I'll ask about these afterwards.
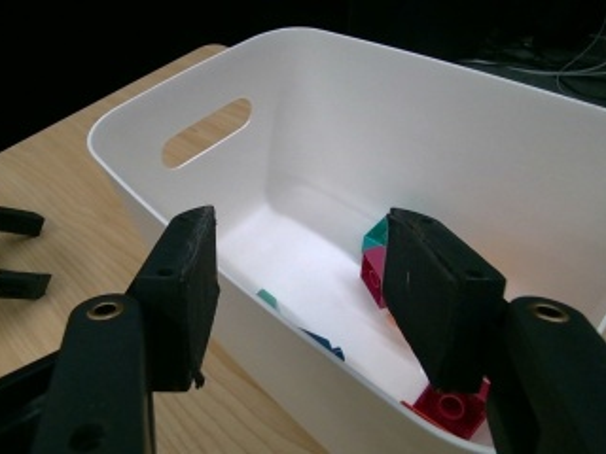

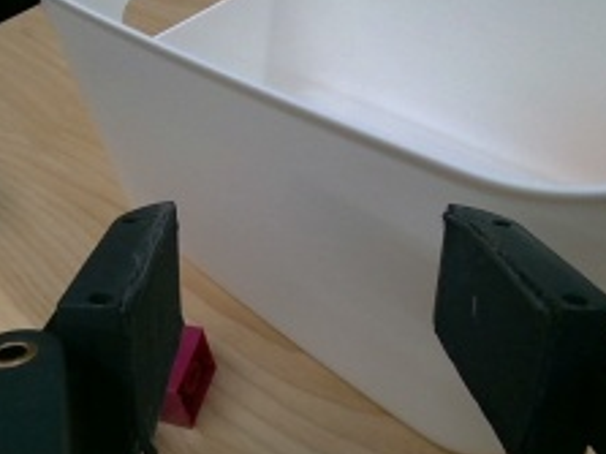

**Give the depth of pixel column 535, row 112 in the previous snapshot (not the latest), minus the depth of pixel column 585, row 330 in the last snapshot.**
15.2 cm

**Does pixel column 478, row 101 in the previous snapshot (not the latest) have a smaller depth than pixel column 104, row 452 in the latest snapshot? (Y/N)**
N

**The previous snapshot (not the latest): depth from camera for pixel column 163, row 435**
25.0 cm

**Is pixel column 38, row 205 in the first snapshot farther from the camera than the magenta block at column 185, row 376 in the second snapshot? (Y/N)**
Y

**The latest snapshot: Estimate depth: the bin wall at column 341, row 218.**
16.7 cm

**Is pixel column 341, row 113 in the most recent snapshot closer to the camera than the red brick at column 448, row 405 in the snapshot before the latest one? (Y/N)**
N

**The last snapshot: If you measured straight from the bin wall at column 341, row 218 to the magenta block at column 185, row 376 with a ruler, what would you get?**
11.0 cm

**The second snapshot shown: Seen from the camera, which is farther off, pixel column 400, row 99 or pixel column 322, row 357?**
pixel column 400, row 99

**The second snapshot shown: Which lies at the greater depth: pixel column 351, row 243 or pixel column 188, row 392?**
pixel column 188, row 392

